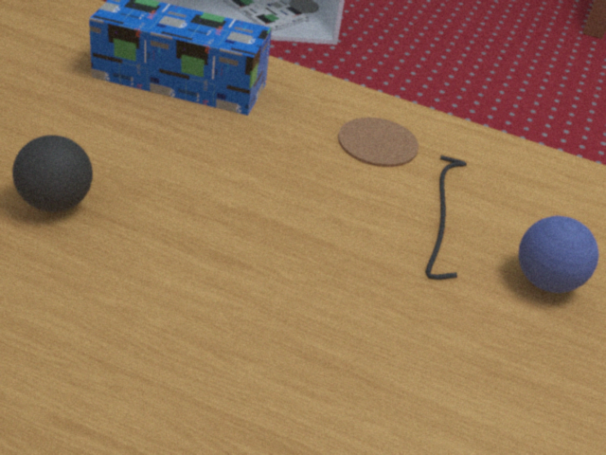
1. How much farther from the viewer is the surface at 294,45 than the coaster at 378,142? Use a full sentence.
The range offset of the surface at 294,45 beyond the coaster at 378,142 is 62.6 in.
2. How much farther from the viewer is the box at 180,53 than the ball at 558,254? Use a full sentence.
The range offset of the box at 180,53 beyond the ball at 558,254 is 6.6 in.
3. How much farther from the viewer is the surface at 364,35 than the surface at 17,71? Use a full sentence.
The range offset of the surface at 364,35 beyond the surface at 17,71 is 66.0 in.
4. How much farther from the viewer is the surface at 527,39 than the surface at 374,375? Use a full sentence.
The range offset of the surface at 527,39 beyond the surface at 374,375 is 81.1 in.
